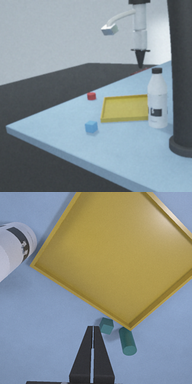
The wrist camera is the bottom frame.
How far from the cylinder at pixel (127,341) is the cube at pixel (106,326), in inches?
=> Just about 2.0 in.
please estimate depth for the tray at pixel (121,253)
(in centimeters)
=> That's 28.4 cm.
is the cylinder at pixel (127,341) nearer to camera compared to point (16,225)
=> No.
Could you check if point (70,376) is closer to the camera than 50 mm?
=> No.
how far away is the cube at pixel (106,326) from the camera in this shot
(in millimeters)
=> Looks like 334 mm.
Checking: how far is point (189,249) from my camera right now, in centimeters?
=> Close to 28.3 cm.
